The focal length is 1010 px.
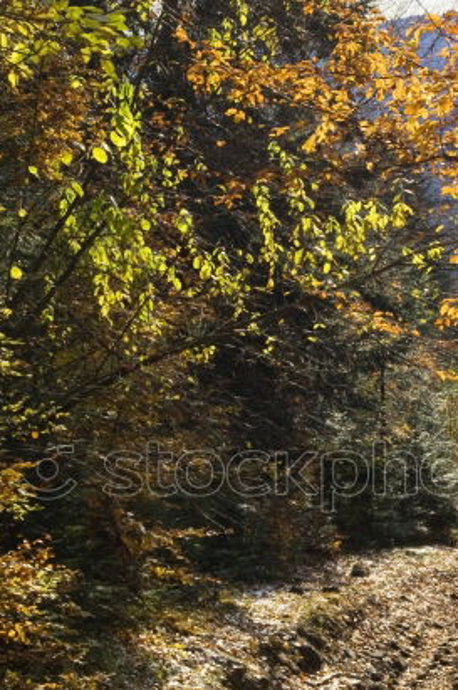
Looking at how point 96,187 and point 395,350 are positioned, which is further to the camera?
point 395,350

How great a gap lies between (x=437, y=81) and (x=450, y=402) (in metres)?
36.2

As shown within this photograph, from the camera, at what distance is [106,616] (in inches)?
499

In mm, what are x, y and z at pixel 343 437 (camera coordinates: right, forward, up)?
(2737, 23933, -2232)

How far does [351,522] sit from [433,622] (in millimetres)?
6291

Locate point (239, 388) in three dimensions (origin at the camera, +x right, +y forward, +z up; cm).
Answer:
(22, 2090, -94)

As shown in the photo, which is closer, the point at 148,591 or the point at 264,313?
the point at 148,591

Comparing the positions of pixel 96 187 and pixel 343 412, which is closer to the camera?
pixel 96 187

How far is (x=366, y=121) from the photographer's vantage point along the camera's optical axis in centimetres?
666

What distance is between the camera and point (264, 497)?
19.5 metres

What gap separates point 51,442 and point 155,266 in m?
2.78

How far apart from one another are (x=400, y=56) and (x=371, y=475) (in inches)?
841

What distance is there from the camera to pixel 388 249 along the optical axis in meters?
16.1

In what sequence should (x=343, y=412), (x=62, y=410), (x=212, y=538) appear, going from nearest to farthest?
(x=62, y=410), (x=212, y=538), (x=343, y=412)

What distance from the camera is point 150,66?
14739mm

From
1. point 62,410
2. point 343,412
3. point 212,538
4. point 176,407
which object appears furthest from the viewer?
point 343,412

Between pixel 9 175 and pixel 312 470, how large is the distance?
461 inches

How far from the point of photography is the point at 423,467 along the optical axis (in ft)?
96.6

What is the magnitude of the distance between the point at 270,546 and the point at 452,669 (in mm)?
4266

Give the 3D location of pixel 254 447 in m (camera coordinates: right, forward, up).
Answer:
(0.51, 20.23, -2.09)

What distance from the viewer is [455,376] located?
6739 millimetres

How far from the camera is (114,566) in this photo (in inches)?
521

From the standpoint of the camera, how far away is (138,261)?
39.6ft
